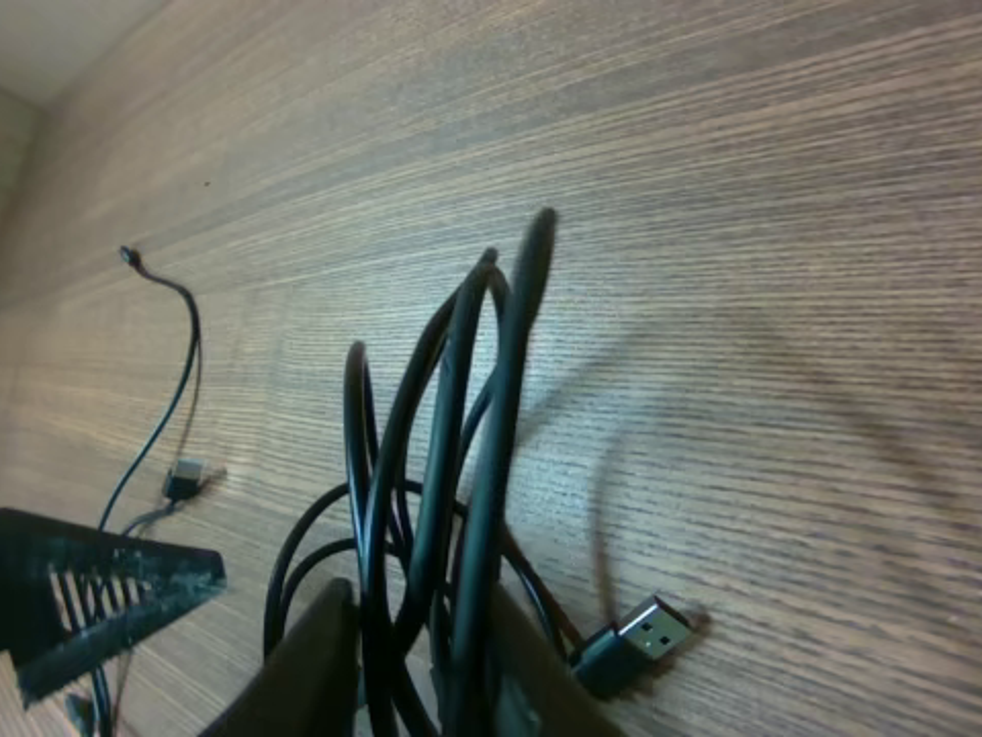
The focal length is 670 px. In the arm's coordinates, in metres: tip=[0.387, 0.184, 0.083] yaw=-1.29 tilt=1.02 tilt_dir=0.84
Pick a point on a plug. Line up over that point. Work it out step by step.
Plug: pixel (625, 647)
Going straight down, the gripper lands at: (662, 618)
Offset right in the picture ~ -0.009 m
Offset up in the picture ~ -0.008 m
Picture right, in the arm's axes = (cos(yaw), sin(yaw)) = (cos(-1.29), sin(-1.29)) = (0.277, -0.961)
Picture up, in the arm's axes = (-sin(yaw), cos(yaw)) = (0.961, 0.277)
Move = offset right * picture right + offset up * picture up = -0.009 * (0.277, -0.961) + (-0.008) * (0.961, 0.277) = (-0.010, 0.006) m
Goal = tip + move = (0.387, 0.184) + (-0.010, 0.006) = (0.377, 0.190) m
Length of the move = sqrt((-0.010)**2 + 0.006**2) = 0.012 m
Lined up before moving (within 0.02 m)? 0.012 < 0.02, so yes
